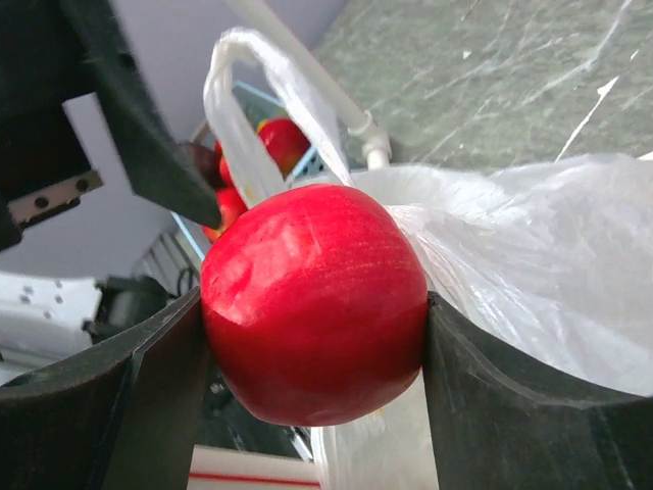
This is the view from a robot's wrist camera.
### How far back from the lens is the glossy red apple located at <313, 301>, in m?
0.115

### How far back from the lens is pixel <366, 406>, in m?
0.125

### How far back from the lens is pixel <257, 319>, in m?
0.116

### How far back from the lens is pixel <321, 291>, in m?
0.116

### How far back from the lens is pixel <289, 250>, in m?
0.120

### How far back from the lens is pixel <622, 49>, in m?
0.395

